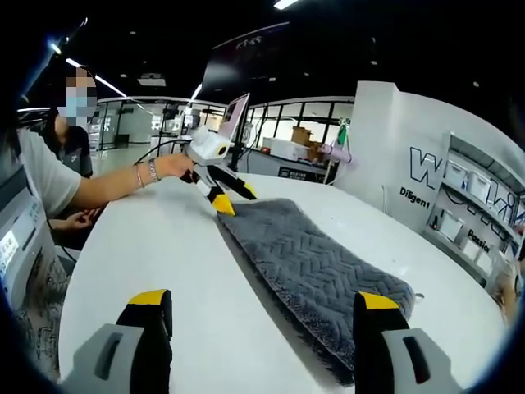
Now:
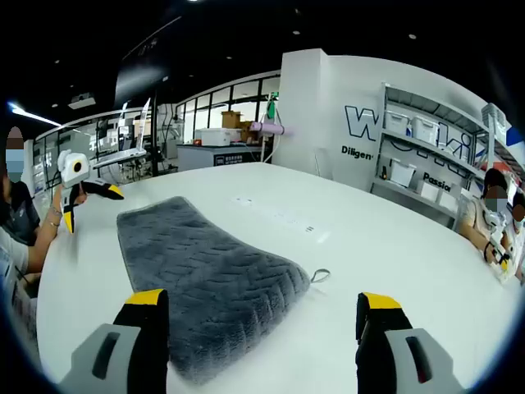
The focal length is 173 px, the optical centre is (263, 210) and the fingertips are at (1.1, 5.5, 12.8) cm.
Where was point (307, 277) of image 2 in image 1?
[414, 297]
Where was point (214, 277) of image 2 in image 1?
[352, 287]
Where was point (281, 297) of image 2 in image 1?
[408, 310]
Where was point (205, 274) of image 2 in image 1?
[345, 283]
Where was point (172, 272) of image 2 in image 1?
[315, 278]
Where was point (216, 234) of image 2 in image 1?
[340, 248]
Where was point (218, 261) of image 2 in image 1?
[352, 273]
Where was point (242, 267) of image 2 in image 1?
[371, 282]
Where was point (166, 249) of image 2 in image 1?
[297, 252]
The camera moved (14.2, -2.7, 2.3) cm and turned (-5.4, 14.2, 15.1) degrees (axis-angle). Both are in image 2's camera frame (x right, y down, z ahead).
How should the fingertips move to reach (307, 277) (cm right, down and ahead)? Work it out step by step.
Match in image 1: (414, 297)
Lens distortion: too large to triangulate
Depth by eye: about 18.8 cm
Right of the camera: about 5.1 cm
Down from the camera: about 7.7 cm
From the fingertips = (right, down, depth) - fingertips = (5.1, 7.7, 18.8) - (1.1, 5.5, 12.8) = (4.0, 2.2, 6.0) cm
Would the fingertips close on that exact spot? no
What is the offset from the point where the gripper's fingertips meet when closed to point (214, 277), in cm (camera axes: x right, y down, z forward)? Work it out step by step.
Match in image 1: (352, 287)
Lens distortion: too large to triangulate
Depth by eye: about 18.9 cm
Right of the camera: about -5.9 cm
Down from the camera: about 7.8 cm
From the fingertips = (right, down, depth) - fingertips = (-5.9, 7.8, 18.9) - (1.1, 5.5, 12.8) = (-7.0, 2.3, 6.1) cm
Would the fingertips close on that exact spot? no
